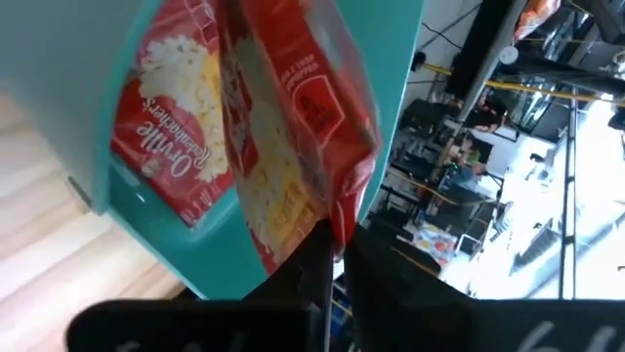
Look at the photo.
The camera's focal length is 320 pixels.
- how much farther is the spot at x=300, y=206 compared to the spot at x=326, y=59
Roughly is fine. Tell me briefly.
- Something like 25 mm.
- Along the viewing direction, how far away is the popcorn bag at x=292, y=147? Roughly is fine. Tell me briefly.
- The depth is 107 mm.
- Does the camera see the spot at x=253, y=130 at a greater distance than the spot at x=354, y=152? Write 1 for yes and 0 for no.
- 1
